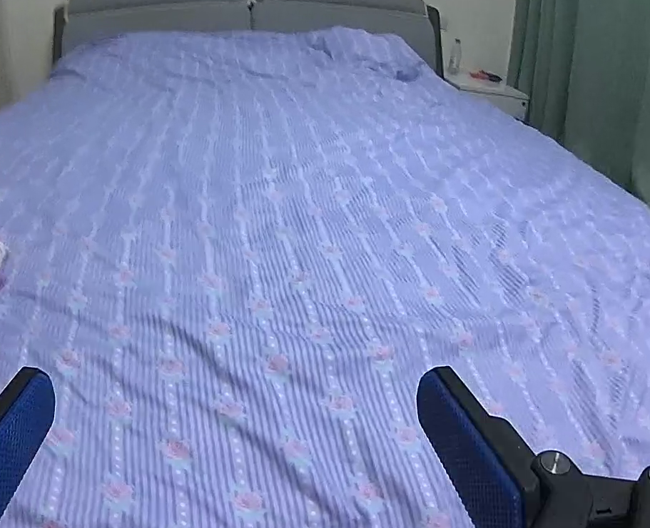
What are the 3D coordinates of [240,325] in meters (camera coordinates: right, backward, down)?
(-0.084, -0.435, 0.062)

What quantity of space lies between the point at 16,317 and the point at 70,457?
19.3cm

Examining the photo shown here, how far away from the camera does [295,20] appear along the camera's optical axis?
1.783m

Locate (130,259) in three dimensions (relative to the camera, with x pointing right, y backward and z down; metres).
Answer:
(-0.229, -0.485, -0.004)

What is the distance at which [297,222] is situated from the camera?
0.587m

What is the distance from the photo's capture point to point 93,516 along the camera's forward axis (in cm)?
25.9

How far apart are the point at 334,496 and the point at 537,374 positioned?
0.853 feet

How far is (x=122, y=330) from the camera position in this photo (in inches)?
15.99

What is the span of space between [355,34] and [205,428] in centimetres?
154.4

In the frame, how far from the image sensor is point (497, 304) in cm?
50.8

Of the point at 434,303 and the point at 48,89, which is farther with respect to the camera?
the point at 48,89

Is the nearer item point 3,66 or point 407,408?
point 407,408

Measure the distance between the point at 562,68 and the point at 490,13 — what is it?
2.032 ft

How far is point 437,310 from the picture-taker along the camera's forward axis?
0.484 metres

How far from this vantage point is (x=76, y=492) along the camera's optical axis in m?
0.269

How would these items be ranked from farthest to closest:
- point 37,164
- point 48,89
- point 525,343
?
point 48,89 → point 37,164 → point 525,343

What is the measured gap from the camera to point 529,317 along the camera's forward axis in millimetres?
493

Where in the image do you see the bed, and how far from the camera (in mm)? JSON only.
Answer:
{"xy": [276, 261], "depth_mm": 517}
